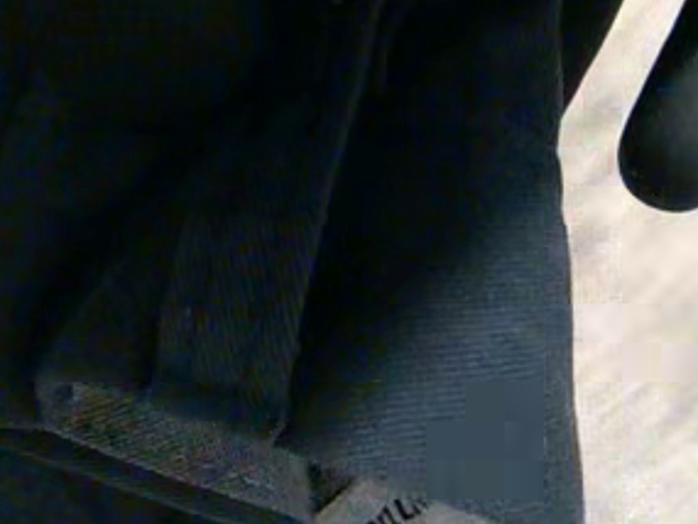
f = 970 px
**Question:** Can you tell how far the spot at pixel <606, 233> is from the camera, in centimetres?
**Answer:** 62.2 centimetres.

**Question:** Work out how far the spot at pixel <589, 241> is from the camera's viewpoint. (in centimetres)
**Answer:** 62.5 centimetres.

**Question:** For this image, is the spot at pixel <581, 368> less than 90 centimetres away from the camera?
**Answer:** Yes.

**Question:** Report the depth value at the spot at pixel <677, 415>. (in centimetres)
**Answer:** 61.2 centimetres.

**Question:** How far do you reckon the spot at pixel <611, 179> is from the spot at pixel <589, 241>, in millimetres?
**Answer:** 42 millimetres.

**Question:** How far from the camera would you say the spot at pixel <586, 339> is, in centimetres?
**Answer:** 62.6 centimetres.

